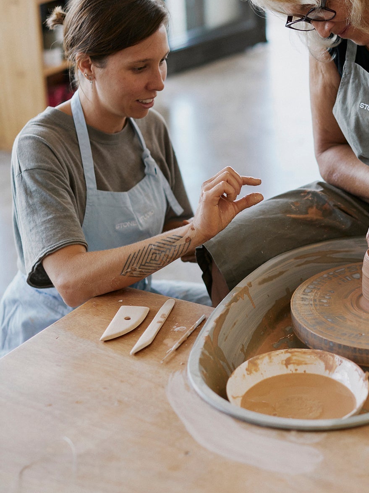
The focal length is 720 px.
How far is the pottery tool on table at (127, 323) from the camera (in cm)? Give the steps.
Opposite edges: (100, 340), (149, 308)
True span parallel to the image plane ≈ 10.2 cm
Apparent span = √((149 − 100)² + (340 − 308)²) = 59 px
Depth = focal length × true span ÷ apparent span = 720 × 10.2 ÷ 59 = 124.5 cm
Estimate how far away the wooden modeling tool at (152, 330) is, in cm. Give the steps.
Opposite edges: (172, 298), (132, 354)
True span parallel to the image plane ≈ 11.9 cm
Apparent span = √((172 − 132)² + (354 − 298)²) = 69 px
Depth = focal length × true span ÷ apparent span = 720 × 11.9 ÷ 69 = 124.2 cm
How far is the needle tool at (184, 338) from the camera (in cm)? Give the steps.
Opposite edges: (205, 315), (161, 361)
True span parallel to the image plane ≈ 11.0 cm
Apparent span = √((205 − 161)² + (361 − 315)²) = 64 px
Depth = focal length × true span ÷ apparent span = 720 × 11.0 ÷ 64 = 123.8 cm
